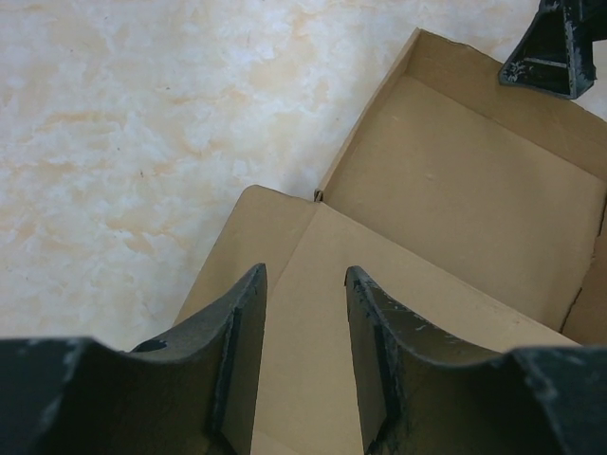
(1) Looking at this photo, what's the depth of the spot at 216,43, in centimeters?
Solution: 37.7
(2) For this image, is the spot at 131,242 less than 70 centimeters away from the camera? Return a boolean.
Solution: True
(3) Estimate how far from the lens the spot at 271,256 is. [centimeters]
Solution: 26.5
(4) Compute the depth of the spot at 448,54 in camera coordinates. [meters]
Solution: 0.337
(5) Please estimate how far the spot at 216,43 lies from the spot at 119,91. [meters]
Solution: 0.108
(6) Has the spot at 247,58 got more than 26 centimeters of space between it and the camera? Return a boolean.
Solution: True
